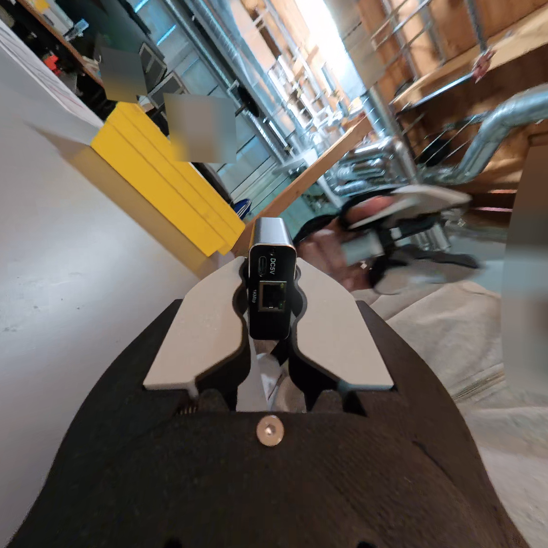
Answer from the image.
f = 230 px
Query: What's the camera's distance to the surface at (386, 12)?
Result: 250.0cm.
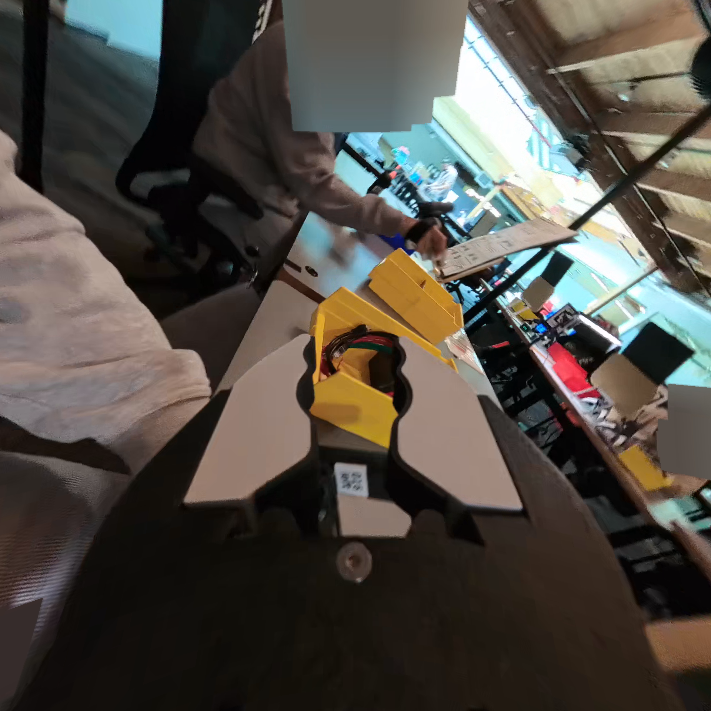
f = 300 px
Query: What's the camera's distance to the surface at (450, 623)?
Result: 4.4cm.
